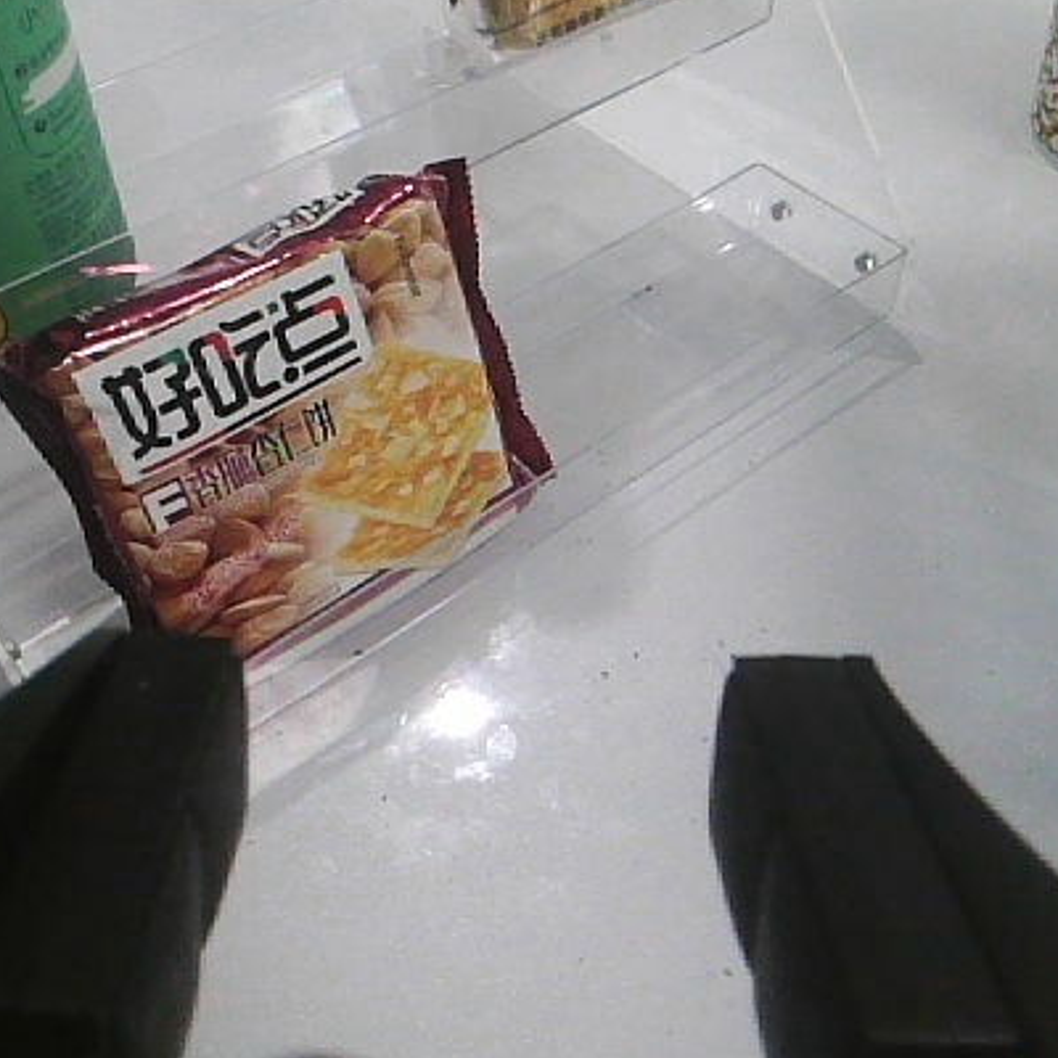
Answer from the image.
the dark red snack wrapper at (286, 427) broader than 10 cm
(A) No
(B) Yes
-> B
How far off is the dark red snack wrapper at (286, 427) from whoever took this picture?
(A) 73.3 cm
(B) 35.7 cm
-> B
